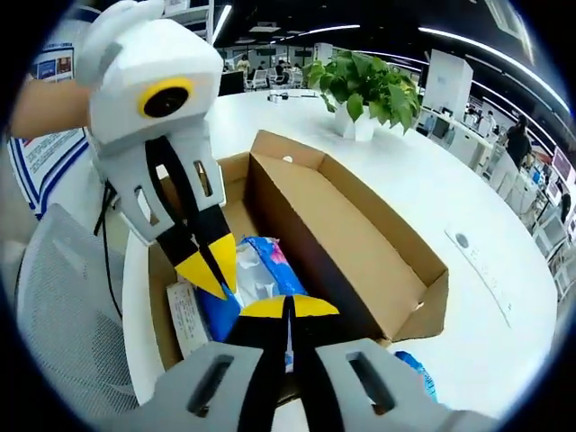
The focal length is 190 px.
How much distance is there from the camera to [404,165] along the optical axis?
464 millimetres

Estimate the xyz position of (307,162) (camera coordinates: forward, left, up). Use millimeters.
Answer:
(348, -35, 95)

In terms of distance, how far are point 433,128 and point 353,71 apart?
434.6cm

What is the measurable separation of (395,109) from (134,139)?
55.1 centimetres

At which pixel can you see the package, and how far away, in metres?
[270,263], 0.169 metres

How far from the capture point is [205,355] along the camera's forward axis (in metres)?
0.05

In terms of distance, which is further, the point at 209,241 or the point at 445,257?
the point at 445,257

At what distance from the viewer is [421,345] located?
0.488 feet

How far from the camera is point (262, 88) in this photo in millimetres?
4455

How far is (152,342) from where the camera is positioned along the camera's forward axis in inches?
5.67

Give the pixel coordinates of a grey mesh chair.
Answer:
[63,297]

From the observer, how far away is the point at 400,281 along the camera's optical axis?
17.1 centimetres

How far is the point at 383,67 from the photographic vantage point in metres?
0.35

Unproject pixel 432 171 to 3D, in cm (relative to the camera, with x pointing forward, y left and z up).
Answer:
(46.1, -45.1, 13.0)

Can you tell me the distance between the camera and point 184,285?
0.15 m

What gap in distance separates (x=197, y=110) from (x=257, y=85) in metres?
5.62

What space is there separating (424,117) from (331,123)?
13.880 ft

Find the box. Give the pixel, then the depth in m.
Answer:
[162, 270], 0.160 m

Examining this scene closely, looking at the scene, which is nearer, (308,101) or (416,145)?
(416,145)

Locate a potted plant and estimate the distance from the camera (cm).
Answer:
(364, 90), 40.1 cm

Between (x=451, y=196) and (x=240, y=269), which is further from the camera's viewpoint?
(x=451, y=196)
